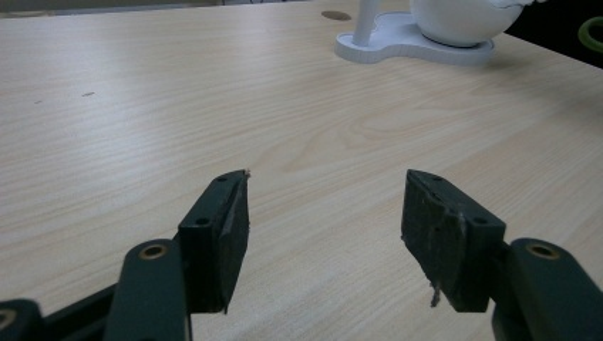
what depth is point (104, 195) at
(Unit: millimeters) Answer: 173 mm or so.
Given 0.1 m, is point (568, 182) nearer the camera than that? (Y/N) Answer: N
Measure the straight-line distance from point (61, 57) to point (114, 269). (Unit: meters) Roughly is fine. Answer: They're about 0.25 m apart.
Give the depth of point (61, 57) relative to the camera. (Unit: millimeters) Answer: Estimated at 284 mm.
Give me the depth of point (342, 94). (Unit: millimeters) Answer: I'd estimate 295 mm.
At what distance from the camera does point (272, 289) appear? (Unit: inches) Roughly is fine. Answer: Approximately 6 in.
